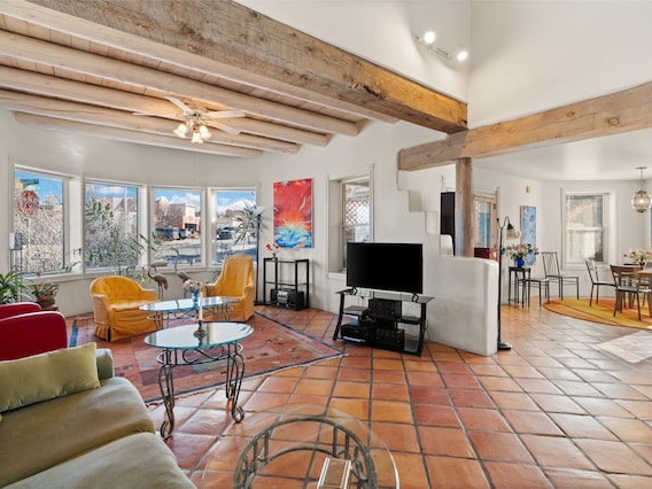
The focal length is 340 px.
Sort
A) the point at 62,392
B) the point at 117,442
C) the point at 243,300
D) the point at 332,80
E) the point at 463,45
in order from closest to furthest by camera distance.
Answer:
the point at 117,442, the point at 62,392, the point at 332,80, the point at 463,45, the point at 243,300

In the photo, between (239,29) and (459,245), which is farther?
(459,245)

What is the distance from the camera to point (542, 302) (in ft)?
22.1

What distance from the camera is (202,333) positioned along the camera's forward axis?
8.59 feet

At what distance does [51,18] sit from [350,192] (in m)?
4.14

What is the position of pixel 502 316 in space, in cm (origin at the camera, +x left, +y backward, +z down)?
(-286, -556, 116)

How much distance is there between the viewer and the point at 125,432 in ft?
5.11

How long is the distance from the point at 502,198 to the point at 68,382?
689 centimetres

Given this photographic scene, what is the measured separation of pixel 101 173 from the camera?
5.72 meters

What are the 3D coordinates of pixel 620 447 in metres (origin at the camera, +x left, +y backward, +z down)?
(-1.81, -2.10, 1.24)

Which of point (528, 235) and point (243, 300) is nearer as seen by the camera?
point (243, 300)

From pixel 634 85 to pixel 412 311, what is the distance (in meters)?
3.11

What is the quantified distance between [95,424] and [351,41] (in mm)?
2959

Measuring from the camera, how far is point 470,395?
2779 millimetres

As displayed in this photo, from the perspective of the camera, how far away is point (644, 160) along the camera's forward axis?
5.58 meters

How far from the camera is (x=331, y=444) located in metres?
1.72

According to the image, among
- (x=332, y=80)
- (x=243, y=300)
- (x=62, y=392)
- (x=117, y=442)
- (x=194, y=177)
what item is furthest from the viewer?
(x=194, y=177)

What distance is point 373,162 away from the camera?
4.99 metres

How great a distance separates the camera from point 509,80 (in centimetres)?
342

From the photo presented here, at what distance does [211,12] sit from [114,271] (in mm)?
5155

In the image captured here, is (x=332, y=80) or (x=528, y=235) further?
(x=528, y=235)

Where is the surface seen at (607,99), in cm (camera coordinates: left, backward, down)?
(-231, -280, -119)

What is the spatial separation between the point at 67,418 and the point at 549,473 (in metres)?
2.51
